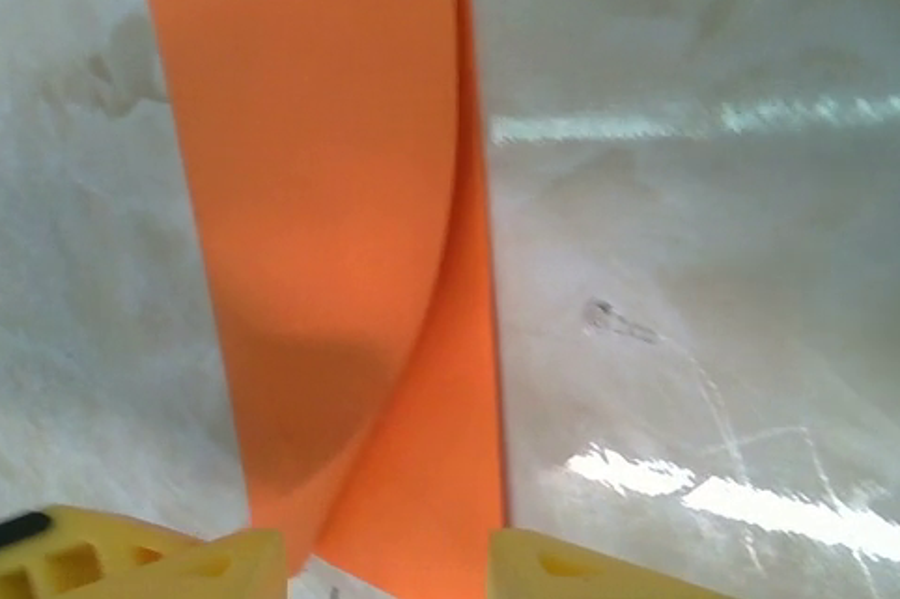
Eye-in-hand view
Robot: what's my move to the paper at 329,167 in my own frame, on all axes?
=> 1.3 centimetres left, 2.2 centimetres up, 9.9 centimetres forward.
